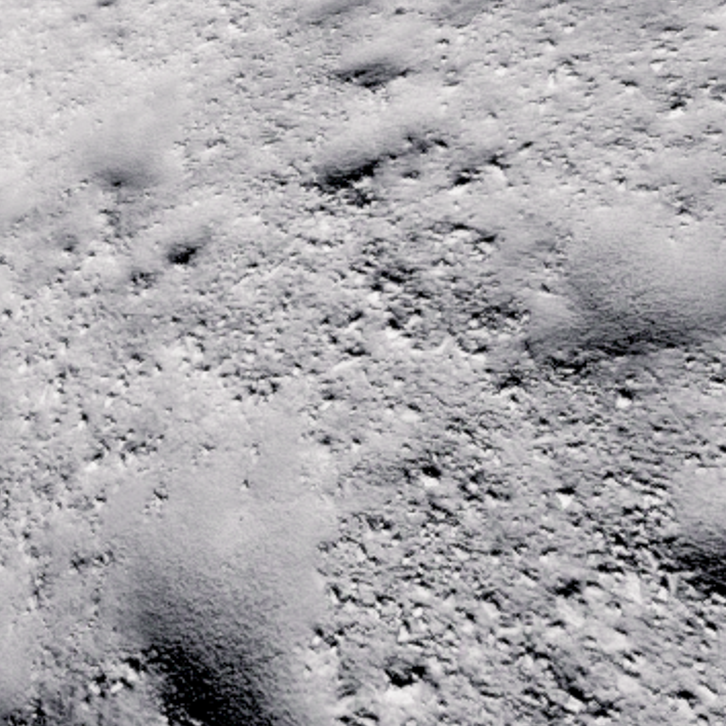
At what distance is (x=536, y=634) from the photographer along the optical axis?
9.18 ft

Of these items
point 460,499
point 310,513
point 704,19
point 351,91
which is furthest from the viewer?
point 351,91

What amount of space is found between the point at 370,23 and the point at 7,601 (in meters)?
4.91

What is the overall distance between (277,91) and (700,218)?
138 inches

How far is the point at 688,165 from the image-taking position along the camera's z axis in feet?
11.5

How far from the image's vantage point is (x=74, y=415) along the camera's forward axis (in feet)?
14.8

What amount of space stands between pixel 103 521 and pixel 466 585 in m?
2.20

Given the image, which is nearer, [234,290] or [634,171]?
[634,171]

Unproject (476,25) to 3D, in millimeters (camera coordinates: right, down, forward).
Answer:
(876, -2585, 4697)

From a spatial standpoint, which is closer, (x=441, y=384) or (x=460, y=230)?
(x=441, y=384)

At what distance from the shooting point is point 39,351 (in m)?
4.94

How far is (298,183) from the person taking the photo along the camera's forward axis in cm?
466

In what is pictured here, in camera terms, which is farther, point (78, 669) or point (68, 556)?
point (68, 556)

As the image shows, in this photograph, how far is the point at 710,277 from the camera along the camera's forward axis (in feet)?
10.4

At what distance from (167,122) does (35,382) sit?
8.49ft

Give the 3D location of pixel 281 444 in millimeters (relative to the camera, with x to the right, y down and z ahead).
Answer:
(-451, 421, 3737)

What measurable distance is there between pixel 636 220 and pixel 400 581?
2.18 metres

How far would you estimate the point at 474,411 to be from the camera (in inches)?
132

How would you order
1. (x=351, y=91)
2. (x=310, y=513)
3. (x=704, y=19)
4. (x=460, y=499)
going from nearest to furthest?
1. (x=460, y=499)
2. (x=310, y=513)
3. (x=704, y=19)
4. (x=351, y=91)

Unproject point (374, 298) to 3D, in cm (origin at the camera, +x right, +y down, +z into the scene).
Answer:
(7, -41, 395)

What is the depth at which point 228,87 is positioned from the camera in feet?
18.4

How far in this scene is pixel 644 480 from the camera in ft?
9.46

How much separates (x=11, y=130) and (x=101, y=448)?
4313mm
